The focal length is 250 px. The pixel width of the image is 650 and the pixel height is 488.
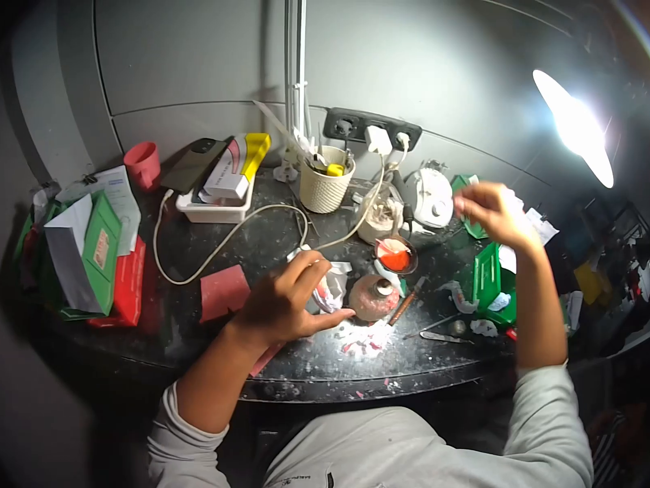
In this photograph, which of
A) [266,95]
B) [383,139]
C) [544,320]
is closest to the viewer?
[544,320]

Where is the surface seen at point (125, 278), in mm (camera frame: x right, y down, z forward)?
(-320, 49, 302)

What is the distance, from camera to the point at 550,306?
25.2 cm

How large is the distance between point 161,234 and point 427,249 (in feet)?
2.00

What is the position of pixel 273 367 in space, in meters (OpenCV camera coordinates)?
(-0.078, 0.186, 0.340)

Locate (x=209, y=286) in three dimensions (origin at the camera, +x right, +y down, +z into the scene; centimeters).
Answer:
(-19.5, 7.0, 38.3)

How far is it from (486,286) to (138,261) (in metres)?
0.70

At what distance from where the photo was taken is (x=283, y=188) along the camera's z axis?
0.53 metres

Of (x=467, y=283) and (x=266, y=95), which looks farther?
(x=467, y=283)

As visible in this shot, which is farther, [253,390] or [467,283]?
[467,283]

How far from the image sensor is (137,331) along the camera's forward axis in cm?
30.4

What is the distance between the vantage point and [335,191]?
1.555 feet

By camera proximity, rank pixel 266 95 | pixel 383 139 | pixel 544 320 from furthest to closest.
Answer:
pixel 383 139
pixel 266 95
pixel 544 320

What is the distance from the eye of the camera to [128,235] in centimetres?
30.8

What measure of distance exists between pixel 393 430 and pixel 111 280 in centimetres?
49.4

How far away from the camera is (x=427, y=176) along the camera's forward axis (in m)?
0.54

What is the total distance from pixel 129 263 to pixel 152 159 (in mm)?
224

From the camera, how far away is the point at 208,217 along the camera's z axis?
43.7 cm

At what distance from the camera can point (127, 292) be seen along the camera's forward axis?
0.30 m

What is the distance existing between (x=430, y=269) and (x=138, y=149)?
676 millimetres

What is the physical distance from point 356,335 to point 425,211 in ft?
1.05

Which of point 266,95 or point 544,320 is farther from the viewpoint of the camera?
point 266,95

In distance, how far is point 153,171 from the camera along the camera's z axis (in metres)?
0.42
